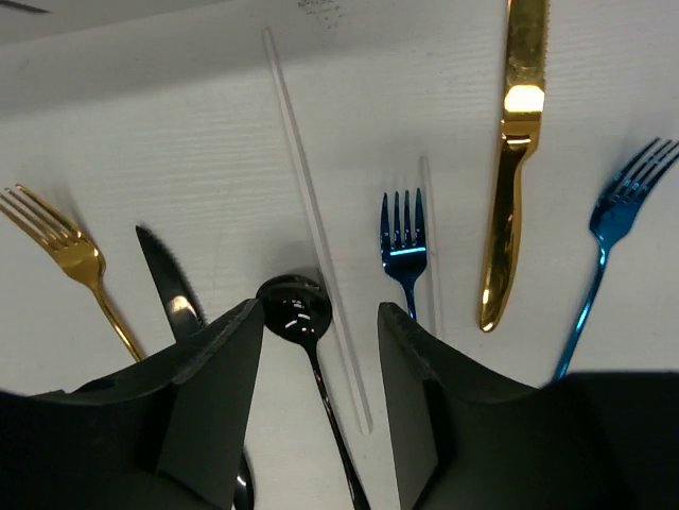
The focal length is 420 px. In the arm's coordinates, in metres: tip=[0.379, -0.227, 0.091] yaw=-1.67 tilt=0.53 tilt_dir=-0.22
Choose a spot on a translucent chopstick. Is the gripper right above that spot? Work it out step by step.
Translucent chopstick: at (313, 223)
Spot straight below the gripper: (316, 246)
Error right in the picture ≈ -0.002 m
Error up in the picture ≈ 0.012 m
Picture right, in the arm's axes = (cos(yaw), sin(yaw)) = (cos(-1.67), sin(-1.67)) = (-0.099, -0.995)
Picture up, in the arm's axes = (-sin(yaw), cos(yaw)) = (0.995, -0.099)
Move = error right × picture right + error up × picture up = -0.002 × (-0.099, -0.995) + 0.012 × (0.995, -0.099) = (0.012, 0.001) m
New position = tip + move = (0.379, -0.227) + (0.012, 0.001) = (0.391, -0.226) m
Distance to move = √(0.012² + 0.001²) = 0.012 m
Lined up (within 0.02 m)? 0.012 < 0.02, so yes
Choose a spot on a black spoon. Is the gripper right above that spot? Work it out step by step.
Black spoon: at (297, 303)
Spot straight below the gripper: (316, 246)
Error right in the picture ≈ -0.011 m
Error up in the picture ≈ -0.023 m
Picture right, in the arm's axes = (cos(yaw), sin(yaw)) = (cos(-1.67), sin(-1.67)) = (-0.099, -0.995)
Picture up, in the arm's axes = (-sin(yaw), cos(yaw)) = (0.995, -0.099)
Move = error right × picture right + error up × picture up = -0.011 × (-0.099, -0.995) + (-0.023) × (0.995, -0.099) = (-0.022, 0.013) m
New position = tip + move = (0.379, -0.227) + (-0.022, 0.013) = (0.357, -0.214) m
Distance to move = √((-0.022)² + 0.013²) = 0.026 m
Lined up (within 0.02 m)? 0.026 ≥ 0.02, so no
